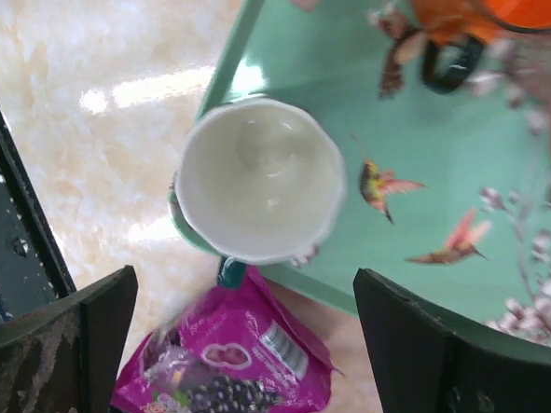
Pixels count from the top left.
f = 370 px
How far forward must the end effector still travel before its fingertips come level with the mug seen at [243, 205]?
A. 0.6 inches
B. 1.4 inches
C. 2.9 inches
C.
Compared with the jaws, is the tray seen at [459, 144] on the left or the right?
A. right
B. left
A.
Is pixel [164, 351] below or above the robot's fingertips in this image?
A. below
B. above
A.
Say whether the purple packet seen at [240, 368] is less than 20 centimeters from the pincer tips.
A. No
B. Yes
B.
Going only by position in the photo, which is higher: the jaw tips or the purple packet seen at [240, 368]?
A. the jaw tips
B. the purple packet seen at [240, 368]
A.
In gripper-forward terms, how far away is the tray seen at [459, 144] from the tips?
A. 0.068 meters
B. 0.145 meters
B.
